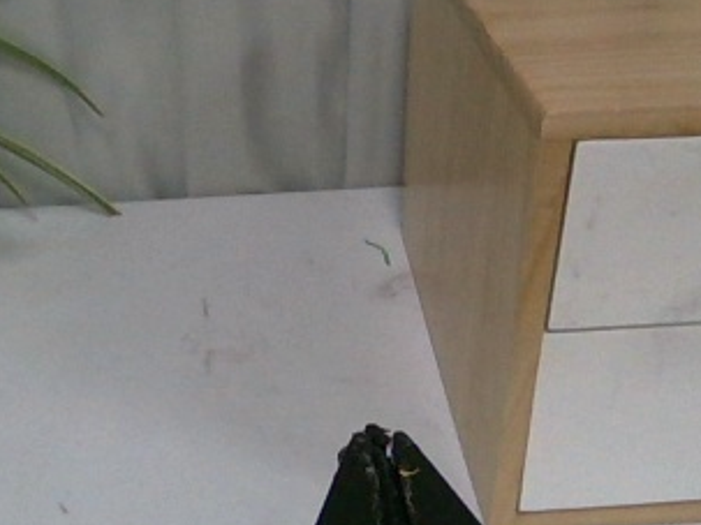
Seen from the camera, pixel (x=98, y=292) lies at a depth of 0.58 m.
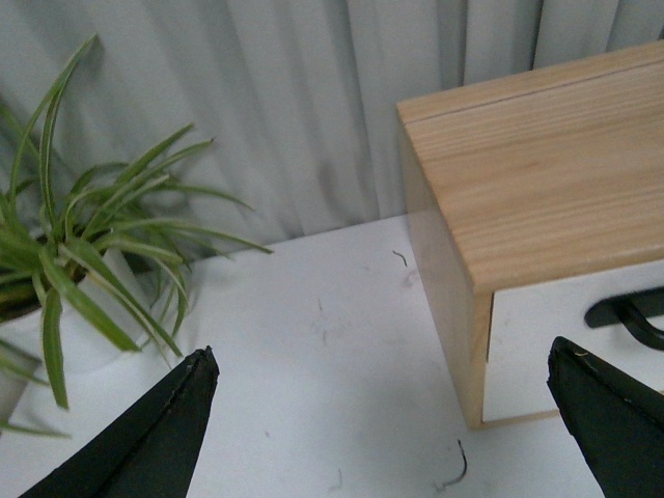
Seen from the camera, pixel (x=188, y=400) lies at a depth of 0.08 m.
